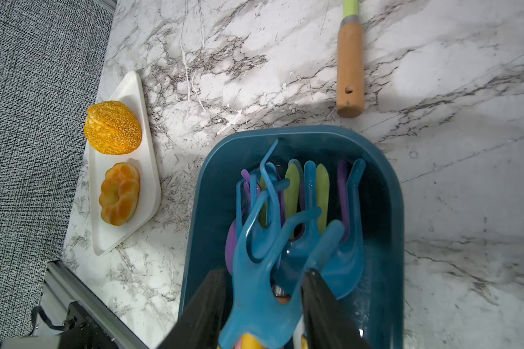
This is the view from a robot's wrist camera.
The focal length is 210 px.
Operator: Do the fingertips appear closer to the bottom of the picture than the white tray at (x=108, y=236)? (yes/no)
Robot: Yes.
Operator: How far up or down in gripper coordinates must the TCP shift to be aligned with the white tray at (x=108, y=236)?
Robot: Move 209 mm down.
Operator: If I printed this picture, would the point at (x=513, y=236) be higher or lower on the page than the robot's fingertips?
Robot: The point at (x=513, y=236) is higher in the picture.
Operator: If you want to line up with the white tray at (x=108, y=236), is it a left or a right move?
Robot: Left, as far as I can tell.
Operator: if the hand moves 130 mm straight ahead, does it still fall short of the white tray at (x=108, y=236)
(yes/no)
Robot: Yes
